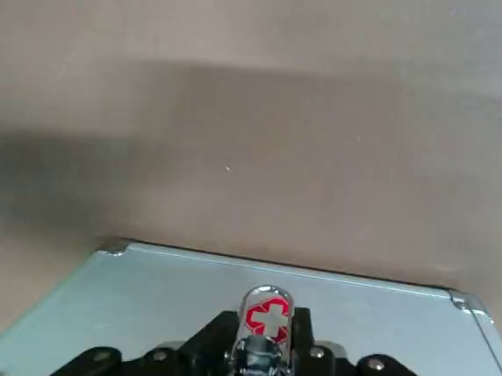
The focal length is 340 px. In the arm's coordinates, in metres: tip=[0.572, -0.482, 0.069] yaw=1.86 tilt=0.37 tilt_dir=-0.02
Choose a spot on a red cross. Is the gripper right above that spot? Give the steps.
Red cross: pixel (265, 318)
Going straight down, the gripper lands at: (264, 325)
Error right in the image ~ -0.002 m
Error up in the image ~ -0.008 m (measured parallel to the ground, though from here the point appears above the landing spot)
Image right, in the arm's axes = (cos(yaw), sin(yaw)) = (cos(1.86), sin(1.86)) = (-0.285, 0.958)
Image up, in the arm's axes = (-sin(yaw), cos(yaw)) = (-0.958, -0.285)
Move = error right * image right + error up * image up = -0.002 * (-0.285, 0.958) + (-0.008) * (-0.958, -0.285) = (0.008, 0.000) m
Target = tip + move = (0.572, -0.482) + (0.008, 0.000) = (0.580, -0.482) m
Length of the move = sqrt(0.008**2 + 0.000**2) = 0.008 m
Lined up (within 0.02 m)? 0.008 < 0.02, so yes
